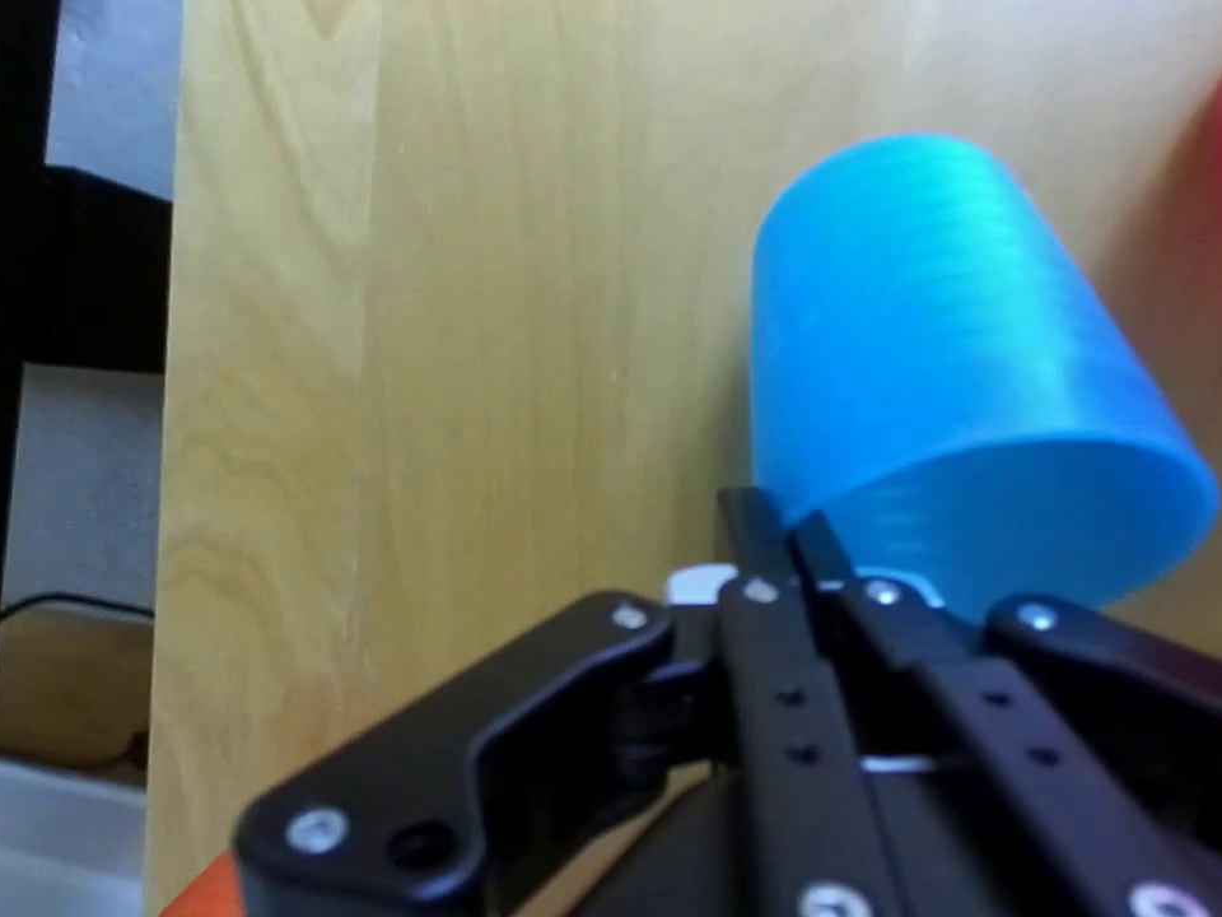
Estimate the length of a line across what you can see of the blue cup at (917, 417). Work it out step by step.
Physical span ≈ 6.3 cm
Opposite edges: (777, 510), (1098, 299)
Apparent span = √((1098 - 777)² + (510 - 299)²) = 384 px
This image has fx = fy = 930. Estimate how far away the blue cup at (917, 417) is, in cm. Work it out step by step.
Distance from the camera = focal length × physical span / apparent span = 930 × 6.3 / 384 = 15.3 cm
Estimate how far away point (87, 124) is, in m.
1.172
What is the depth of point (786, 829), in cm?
7.6
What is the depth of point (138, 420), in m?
1.194
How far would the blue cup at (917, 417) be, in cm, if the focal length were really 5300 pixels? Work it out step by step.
Distance from the camera = focal length × physical span / apparent span = 5300 × 6.3 / 384 = 87.0 cm
